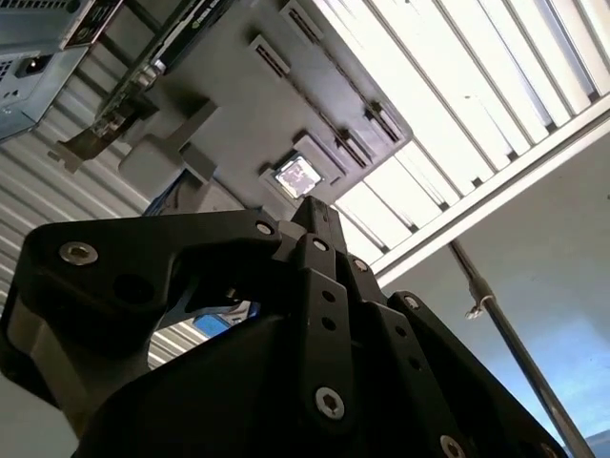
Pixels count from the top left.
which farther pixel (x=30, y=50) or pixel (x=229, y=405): pixel (x=30, y=50)
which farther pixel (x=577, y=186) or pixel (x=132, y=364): pixel (x=577, y=186)
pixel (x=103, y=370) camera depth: 0.066 m
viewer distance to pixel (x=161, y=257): 0.082 m
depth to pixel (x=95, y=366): 0.066 m
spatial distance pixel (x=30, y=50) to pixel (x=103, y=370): 0.260 m
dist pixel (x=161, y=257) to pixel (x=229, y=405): 0.035 m
